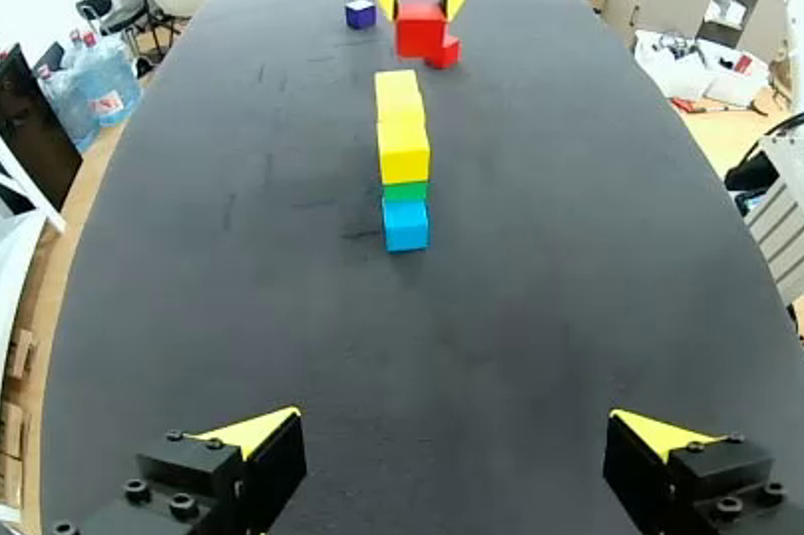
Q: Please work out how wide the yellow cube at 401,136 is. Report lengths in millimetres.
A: roughly 31 millimetres
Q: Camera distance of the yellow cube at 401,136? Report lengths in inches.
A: roughly 10.1 inches
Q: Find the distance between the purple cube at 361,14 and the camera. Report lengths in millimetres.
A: roughly 478 millimetres
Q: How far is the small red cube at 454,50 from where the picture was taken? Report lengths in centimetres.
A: roughly 44.4 centimetres
